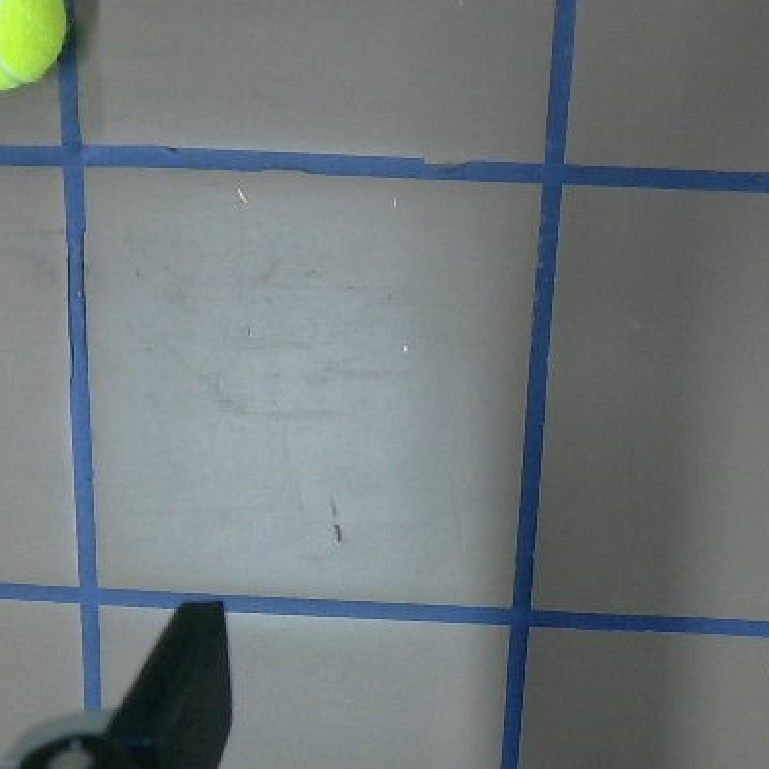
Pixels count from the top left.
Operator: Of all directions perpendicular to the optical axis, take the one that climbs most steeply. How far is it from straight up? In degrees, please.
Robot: Approximately 77°.
